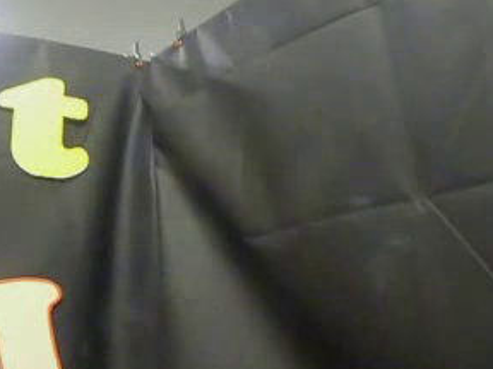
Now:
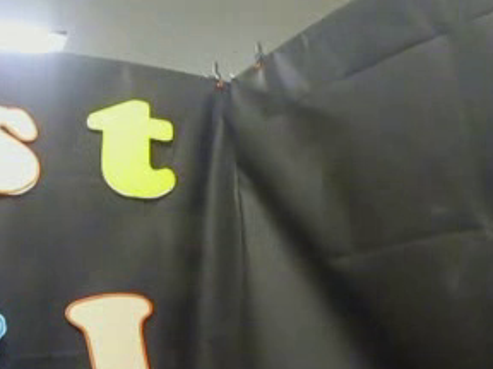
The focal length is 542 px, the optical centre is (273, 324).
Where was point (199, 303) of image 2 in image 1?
[112, 288]
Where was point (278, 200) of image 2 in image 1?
[196, 178]
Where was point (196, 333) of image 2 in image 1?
[109, 320]
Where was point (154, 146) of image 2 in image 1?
[68, 124]
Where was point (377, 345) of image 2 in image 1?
[299, 329]
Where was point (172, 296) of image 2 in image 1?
[83, 281]
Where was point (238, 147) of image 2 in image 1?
[156, 126]
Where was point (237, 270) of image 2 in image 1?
[151, 254]
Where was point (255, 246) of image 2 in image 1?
[170, 228]
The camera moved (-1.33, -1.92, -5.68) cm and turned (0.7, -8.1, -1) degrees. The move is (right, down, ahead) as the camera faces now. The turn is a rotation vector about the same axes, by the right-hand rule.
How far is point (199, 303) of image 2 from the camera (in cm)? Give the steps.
Same point in image 1: (112, 288)
Lens distortion: too large to triangulate
Depth: about 110.9 cm
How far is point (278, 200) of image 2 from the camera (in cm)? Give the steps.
Same point in image 1: (196, 178)
Lens distortion: too large to triangulate
Depth: about 105.2 cm
